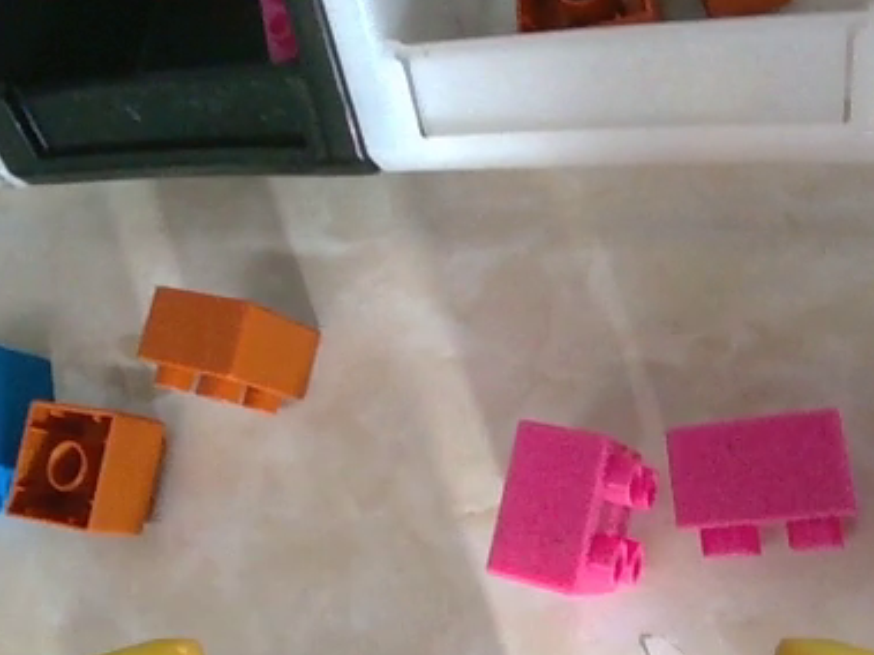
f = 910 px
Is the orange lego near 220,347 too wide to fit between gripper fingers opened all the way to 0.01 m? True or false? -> true
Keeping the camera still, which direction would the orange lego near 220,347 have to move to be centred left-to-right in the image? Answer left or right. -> right
